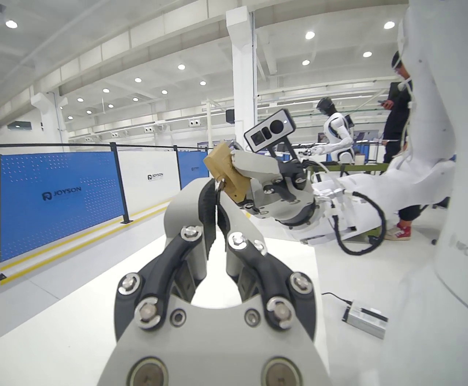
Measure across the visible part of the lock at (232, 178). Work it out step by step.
True size ≈ 4.9 cm
Opposite edges: (213, 149), (245, 198)
Size in pixels = √((245 − 213)² + (198 − 149)²) = 59 px
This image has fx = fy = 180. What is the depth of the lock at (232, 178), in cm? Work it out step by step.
Distance from the camera = focal length × true size ÷ size in pixels = 180 × 4.9 ÷ 59 = 14.9 cm
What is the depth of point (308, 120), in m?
5.855
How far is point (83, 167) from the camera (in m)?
2.008
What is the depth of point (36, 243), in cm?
160.2
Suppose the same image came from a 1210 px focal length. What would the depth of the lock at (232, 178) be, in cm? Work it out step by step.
Distance from the camera = focal length × true size ÷ size in pixels = 1210 × 4.9 ÷ 59 = 100.5 cm
